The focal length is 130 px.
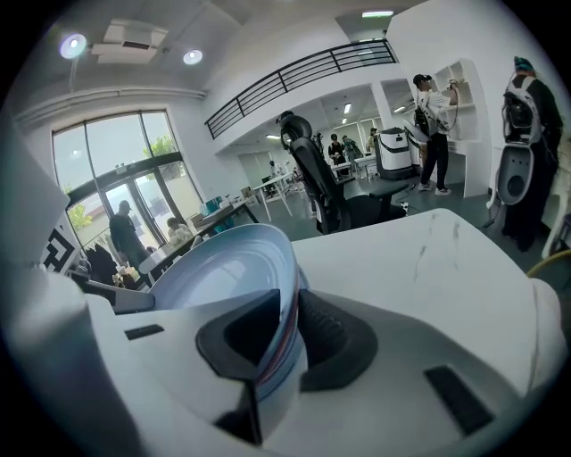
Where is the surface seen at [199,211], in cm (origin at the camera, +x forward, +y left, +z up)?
(379.7, 290.5, 46.0)

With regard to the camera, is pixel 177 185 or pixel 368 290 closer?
pixel 368 290

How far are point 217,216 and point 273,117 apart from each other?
3.56 metres

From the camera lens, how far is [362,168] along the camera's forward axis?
3469 mm

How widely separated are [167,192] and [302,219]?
147.93 inches

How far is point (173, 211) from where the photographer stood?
9.955ft

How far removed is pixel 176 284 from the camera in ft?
0.45

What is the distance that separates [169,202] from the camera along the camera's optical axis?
9.700 feet

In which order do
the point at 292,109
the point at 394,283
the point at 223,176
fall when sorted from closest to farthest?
the point at 394,283 → the point at 292,109 → the point at 223,176

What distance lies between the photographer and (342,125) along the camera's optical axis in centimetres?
502.8

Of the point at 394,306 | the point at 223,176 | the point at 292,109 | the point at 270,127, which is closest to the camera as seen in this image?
the point at 394,306

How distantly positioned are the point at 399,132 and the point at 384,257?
3.17 metres

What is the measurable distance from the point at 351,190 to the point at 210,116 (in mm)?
5390

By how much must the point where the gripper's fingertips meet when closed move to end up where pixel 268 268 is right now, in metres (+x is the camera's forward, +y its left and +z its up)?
(0.024, 0.016, 0.010)

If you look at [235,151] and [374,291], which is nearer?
[374,291]

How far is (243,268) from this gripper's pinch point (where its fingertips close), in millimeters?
59

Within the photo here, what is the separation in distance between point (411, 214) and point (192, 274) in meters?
1.92

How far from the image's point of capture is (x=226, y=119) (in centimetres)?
357.5

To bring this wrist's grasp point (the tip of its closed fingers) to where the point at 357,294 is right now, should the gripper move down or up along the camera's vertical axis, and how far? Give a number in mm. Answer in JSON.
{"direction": "down", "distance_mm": 33}

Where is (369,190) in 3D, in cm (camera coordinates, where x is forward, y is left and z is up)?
(237.7, -155.3, 68.6)

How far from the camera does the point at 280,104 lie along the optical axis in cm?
285.2

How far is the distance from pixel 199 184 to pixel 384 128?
17.706ft

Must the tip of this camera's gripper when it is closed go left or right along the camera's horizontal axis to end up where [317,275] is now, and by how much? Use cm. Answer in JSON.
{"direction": "right", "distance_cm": 4.7}

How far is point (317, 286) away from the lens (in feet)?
0.58

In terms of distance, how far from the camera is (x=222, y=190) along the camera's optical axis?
4439 millimetres

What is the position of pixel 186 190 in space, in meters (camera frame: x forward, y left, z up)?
(3.444, 3.200, 1.071)

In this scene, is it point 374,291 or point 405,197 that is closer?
point 374,291
